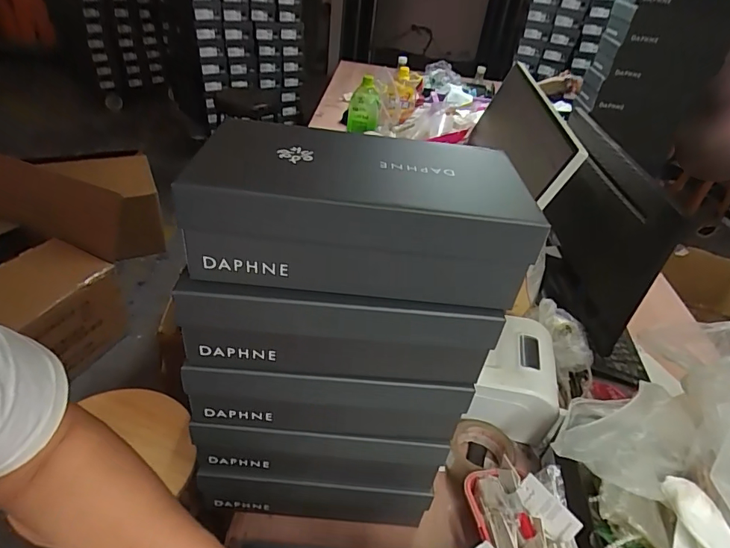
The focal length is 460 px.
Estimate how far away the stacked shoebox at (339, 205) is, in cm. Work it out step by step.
Opposite edges: (173, 196), (548, 234)
True span ≈ 36.5 cm
Apparent span = sqrt((548 - 173)^2 + (234 - 196)^2) = 377 px
Distance from the camera = focal length * true span / apparent span = 460 * 36.5 / 377 = 44.5 cm
